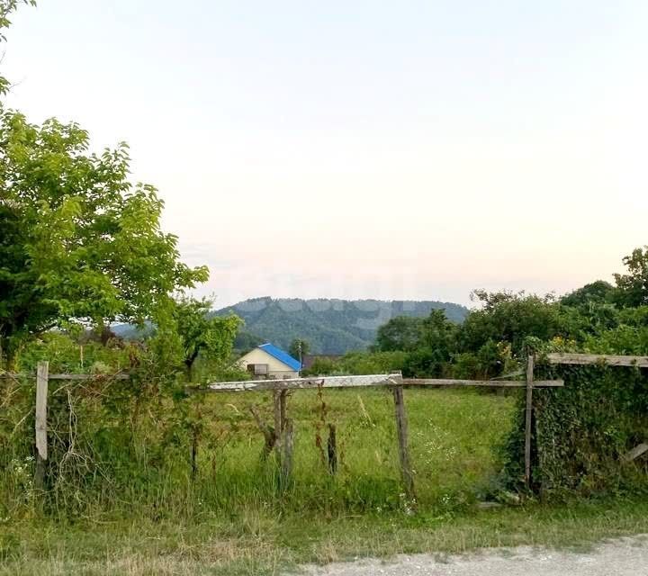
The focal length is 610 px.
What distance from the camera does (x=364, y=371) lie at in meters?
33.7

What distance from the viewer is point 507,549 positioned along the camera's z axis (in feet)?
17.2

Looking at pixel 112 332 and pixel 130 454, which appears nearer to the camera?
pixel 130 454

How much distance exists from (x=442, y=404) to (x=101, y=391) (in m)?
12.8

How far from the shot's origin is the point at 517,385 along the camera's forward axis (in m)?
6.69

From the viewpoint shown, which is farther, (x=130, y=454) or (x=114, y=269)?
(x=114, y=269)

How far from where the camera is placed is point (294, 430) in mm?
6848

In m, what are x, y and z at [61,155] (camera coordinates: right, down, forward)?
(-6.02, -3.05, 13.94)

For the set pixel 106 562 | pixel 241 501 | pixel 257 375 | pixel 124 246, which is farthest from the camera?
pixel 257 375

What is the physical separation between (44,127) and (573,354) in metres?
13.5

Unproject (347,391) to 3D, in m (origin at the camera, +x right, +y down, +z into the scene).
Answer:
(0.74, 3.23, 18.86)

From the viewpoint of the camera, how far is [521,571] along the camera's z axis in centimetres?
477

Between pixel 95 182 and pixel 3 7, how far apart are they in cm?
480

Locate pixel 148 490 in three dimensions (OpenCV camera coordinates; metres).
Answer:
(-1.76, 2.03, 6.09)

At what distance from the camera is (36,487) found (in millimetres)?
5934

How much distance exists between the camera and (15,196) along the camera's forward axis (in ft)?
45.3

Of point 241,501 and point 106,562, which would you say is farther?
point 241,501

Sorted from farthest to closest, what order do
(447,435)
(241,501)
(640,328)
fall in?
(447,435) > (640,328) > (241,501)

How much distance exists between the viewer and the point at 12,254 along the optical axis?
13.5 metres

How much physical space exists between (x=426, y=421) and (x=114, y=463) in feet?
28.6

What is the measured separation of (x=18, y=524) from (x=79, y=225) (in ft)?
33.5

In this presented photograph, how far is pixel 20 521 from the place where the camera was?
18.4 ft

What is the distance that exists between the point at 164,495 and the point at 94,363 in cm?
170
